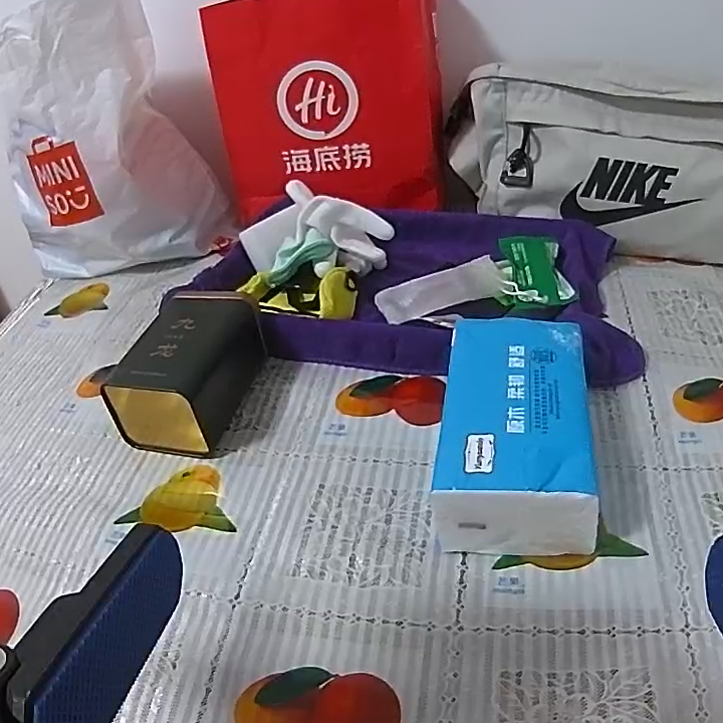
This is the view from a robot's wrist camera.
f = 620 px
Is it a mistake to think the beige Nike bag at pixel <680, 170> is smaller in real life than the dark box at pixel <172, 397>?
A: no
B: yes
B
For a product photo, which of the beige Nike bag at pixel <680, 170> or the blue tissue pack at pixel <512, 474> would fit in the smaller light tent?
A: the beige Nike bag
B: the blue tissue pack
B
